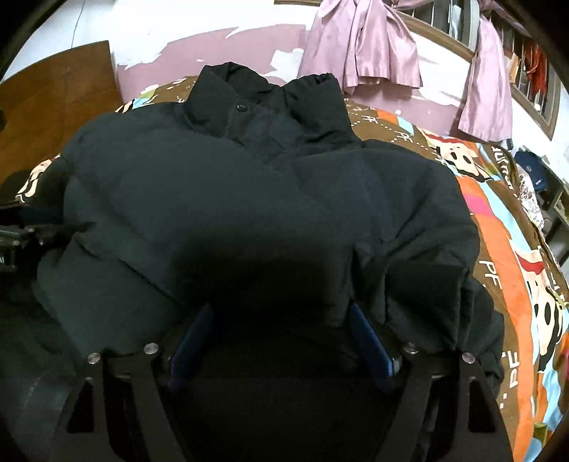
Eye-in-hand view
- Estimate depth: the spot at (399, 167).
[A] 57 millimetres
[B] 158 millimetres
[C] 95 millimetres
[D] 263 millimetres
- B
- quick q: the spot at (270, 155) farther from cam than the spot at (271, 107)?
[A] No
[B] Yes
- A
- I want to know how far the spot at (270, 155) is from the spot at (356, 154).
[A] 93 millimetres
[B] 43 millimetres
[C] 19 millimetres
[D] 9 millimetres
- A
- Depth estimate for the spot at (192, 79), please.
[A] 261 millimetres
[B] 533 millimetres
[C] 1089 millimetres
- B
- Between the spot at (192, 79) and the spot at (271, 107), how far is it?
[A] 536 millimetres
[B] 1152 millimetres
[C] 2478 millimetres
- A
